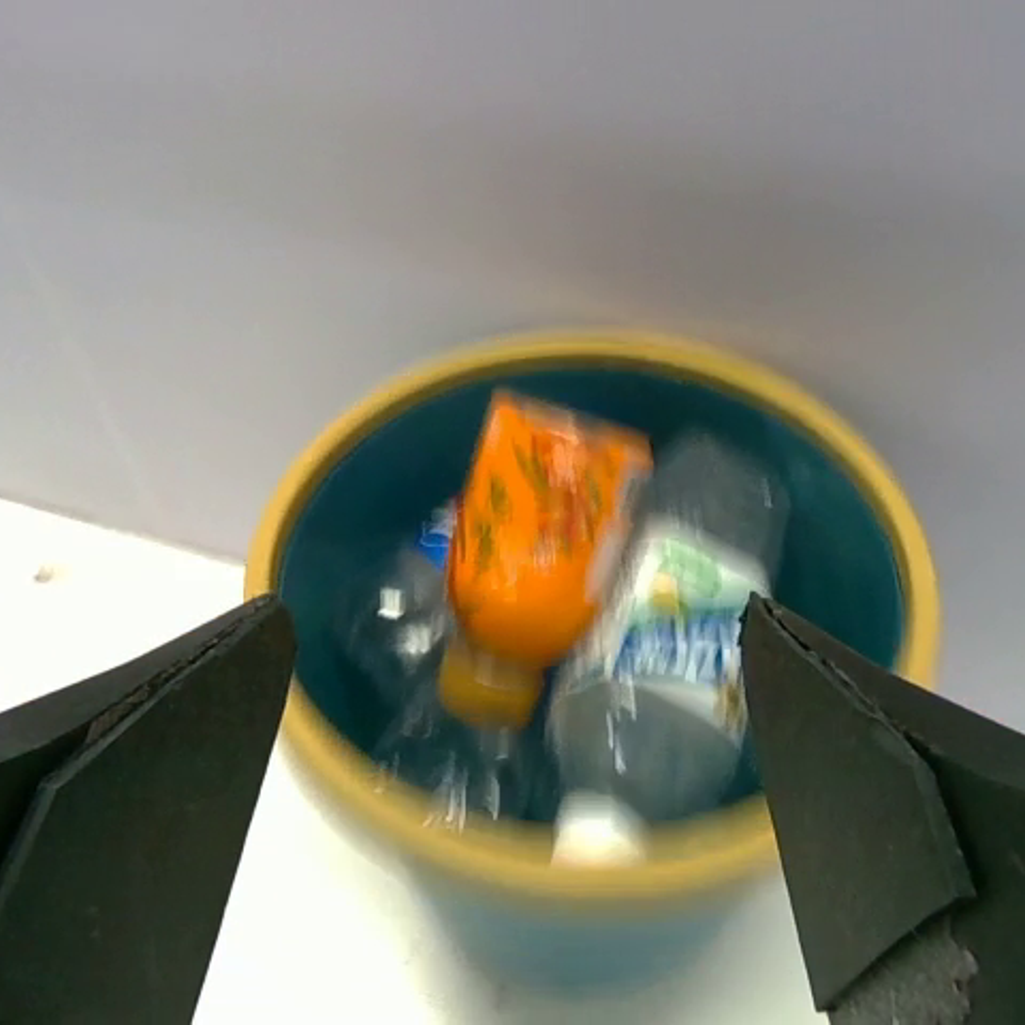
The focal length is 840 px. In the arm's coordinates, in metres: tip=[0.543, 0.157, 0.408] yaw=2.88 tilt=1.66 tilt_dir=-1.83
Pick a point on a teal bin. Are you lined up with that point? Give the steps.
Teal bin: at (543, 923)
Going straight down, the gripper lands at: (542, 859)
Error right in the image ≈ 0.000 m
Error up in the image ≈ -0.010 m
Image right, in the arm's axes = (cos(yaw), sin(yaw)) = (cos(2.88), sin(2.88)) = (-0.966, 0.259)
Image up, in the arm's axes = (-sin(yaw), cos(yaw)) = (-0.259, -0.966)
Move = error right · image right + error up · image up = 0.000 · (-0.966, 0.259) + (-0.010) · (-0.259, -0.966) = (0.003, 0.010) m
Goal = tip + move = (0.543, 0.157) + (0.003, 0.010) = (0.546, 0.167) m
Distance to move = √(0.003² + 0.010²) = 0.010 m
Lined up (within 0.02 m)? 0.010 < 0.02, so yes
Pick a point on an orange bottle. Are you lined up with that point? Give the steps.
Orange bottle: at (543, 507)
Going straight down, the gripper lands at: (542, 859)
Error right in the image ≈ -0.001 m
Error up in the image ≈ 0.111 m
Image right, in the arm's axes = (cos(yaw), sin(yaw)) = (cos(2.88), sin(2.88)) = (-0.966, 0.259)
Image up, in the arm's axes = (-sin(yaw), cos(yaw)) = (-0.259, -0.966)
Move = error right · image right + error up · image up = -0.001 · (-0.966, 0.259) + 0.111 · (-0.259, -0.966) = (-0.028, -0.107) m
Goal = tip + move = (0.543, 0.157) + (-0.028, -0.107) = (0.515, 0.050) m
Distance to move = √((-0.028)² + (-0.107)²) = 0.111 m
Lined up (within 0.02 m)? 0.111 ≥ 0.02, so no
